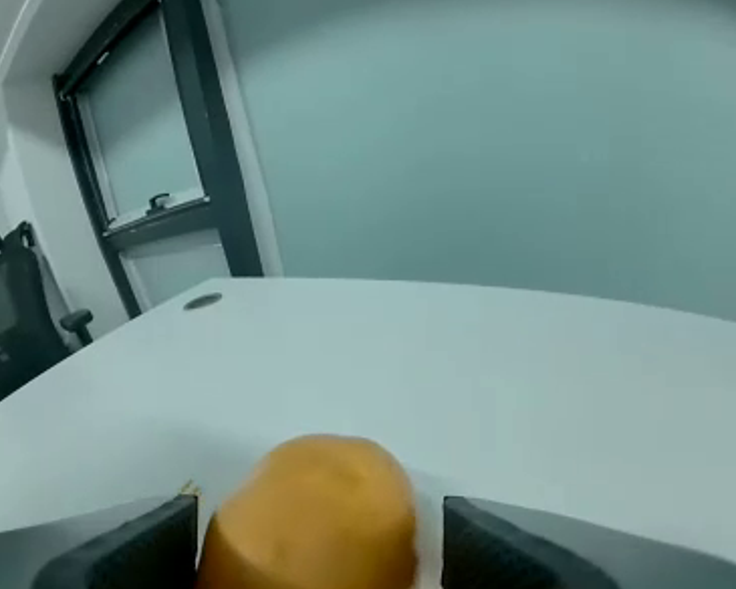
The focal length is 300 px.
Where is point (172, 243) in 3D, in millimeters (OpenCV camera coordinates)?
(-800, -242, 1123)

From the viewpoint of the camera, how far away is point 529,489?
0.460 ft

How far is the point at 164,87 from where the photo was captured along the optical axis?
85.1cm

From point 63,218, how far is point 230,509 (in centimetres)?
171.8

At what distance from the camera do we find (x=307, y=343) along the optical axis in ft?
1.002

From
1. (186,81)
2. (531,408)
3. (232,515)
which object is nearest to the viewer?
(232,515)

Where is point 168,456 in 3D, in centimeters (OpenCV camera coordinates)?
(-14.3, 11.4, 16.9)

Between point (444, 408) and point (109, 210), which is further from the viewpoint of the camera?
point (109, 210)

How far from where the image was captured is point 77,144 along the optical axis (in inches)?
39.93

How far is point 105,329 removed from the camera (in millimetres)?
1231

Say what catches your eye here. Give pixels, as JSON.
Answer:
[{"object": "food", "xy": [303, 563]}]

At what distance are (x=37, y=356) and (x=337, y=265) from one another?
3.540 feet

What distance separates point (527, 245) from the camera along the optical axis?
2.441 feet

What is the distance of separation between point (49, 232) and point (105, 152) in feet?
1.495

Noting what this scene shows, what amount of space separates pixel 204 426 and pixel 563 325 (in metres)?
0.350

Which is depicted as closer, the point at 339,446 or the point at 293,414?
the point at 339,446

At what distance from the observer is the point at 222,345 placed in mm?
319

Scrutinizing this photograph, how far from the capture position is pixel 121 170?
1079 mm
